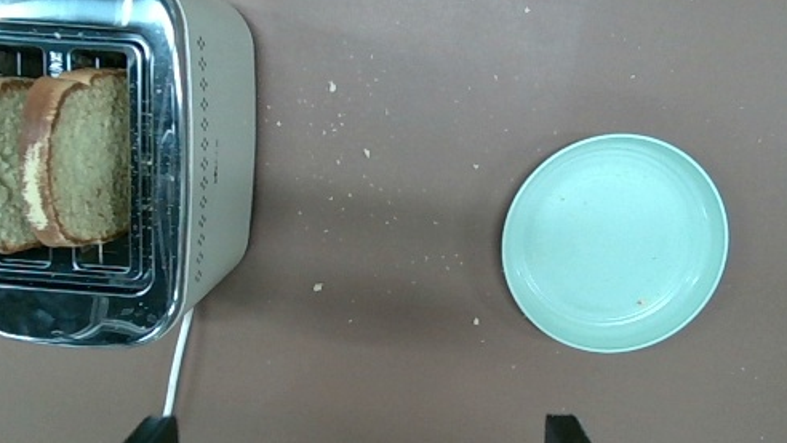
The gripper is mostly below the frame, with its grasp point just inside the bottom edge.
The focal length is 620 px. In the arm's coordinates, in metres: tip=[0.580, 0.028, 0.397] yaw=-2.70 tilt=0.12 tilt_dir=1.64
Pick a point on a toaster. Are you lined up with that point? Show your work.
Toaster: pixel (31, 15)
Spot straight below the gripper: (410, 175)
Offset right in the picture ≈ -0.218 m
Offset up in the picture ≈ 0.131 m
Picture right, in the arm's axes = (cos(yaw), sin(yaw)) = (cos(-2.70), sin(-2.70)) = (-0.904, -0.427)
Picture up, in the arm's axes = (-sin(yaw), cos(yaw)) = (0.427, -0.904)
Move = offset right × picture right + offset up × picture up = -0.218 × (-0.904, -0.427) + 0.131 × (0.427, -0.904) = (0.253, -0.025) m
New position = tip + move = (0.580, 0.028) + (0.253, -0.025) = (0.833, 0.003) m
Length of the move = √(0.253² + (-0.025)²) = 0.254 m
Lined up (within 0.02 m)? 0.254 ≥ 0.02, so no
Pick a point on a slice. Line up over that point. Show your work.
Slice: pixel (75, 146)
Spot straight below the gripper: (410, 175)
Offset right in the picture ≈ -0.185 m
Offset up in the picture ≈ 0.055 m
Picture right, in the arm's axes = (cos(yaw), sin(yaw)) = (cos(-2.70), sin(-2.70)) = (-0.904, -0.427)
Picture up, in the arm's axes = (-sin(yaw), cos(yaw)) = (0.427, -0.904)
Move = offset right × picture right + offset up × picture up = -0.185 × (-0.904, -0.427) + 0.055 × (0.427, -0.904) = (0.191, 0.029) m
New position = tip + move = (0.580, 0.028) + (0.191, 0.029) = (0.771, 0.057) m
Length of the move = √(0.191² + 0.029²) = 0.193 m
Lined up before moving (within 0.02 m)? 0.193 ≥ 0.02, so no
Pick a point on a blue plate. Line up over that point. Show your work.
Blue plate: pixel (616, 227)
Spot straight below the gripper: (410, 175)
Offset right in the picture ≈ 0.186 m
Offset up in the picture ≈ -0.051 m
Picture right, in the arm's axes = (cos(yaw), sin(yaw)) = (cos(-2.70), sin(-2.70)) = (-0.904, -0.427)
Picture up, in the arm's axes = (-sin(yaw), cos(yaw)) = (0.427, -0.904)
Move = offset right × picture right + offset up × picture up = 0.186 × (-0.904, -0.427) + (-0.051) × (0.427, -0.904) = (-0.190, -0.033) m
New position = tip + move = (0.580, 0.028) + (-0.190, -0.033) = (0.390, -0.005) m
Length of the move = √((-0.190)² + (-0.033)²) = 0.193 m
Lined up before moving (within 0.02 m)? 0.193 ≥ 0.02, so no
